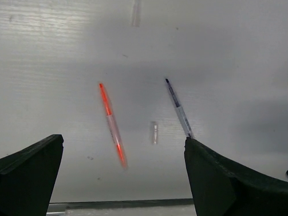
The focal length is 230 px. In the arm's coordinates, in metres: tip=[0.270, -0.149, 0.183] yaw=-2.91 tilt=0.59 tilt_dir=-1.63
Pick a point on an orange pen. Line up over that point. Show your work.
Orange pen: pixel (111, 124)
Spot straight below the gripper: (103, 89)
Gap right in the image ≈ 0.008 m
Gap up in the image ≈ -0.051 m
Image right, in the arm's axes = (cos(yaw), sin(yaw)) = (cos(-2.91), sin(-2.91)) = (-0.973, -0.230)
Image up, in the arm's axes = (-sin(yaw), cos(yaw)) = (0.230, -0.973)
Move = gap right × image right + gap up × image up = 0.008 × (-0.973, -0.230) + (-0.051) × (0.230, -0.973) = (-0.020, 0.048) m
Goal = tip + move = (0.270, -0.149) + (-0.020, 0.048) = (0.250, -0.101) m
Distance to move = √((-0.020)² + 0.048²) = 0.052 m
Lined up to begin with (within 0.02 m)? 0.052 ≥ 0.02, so no
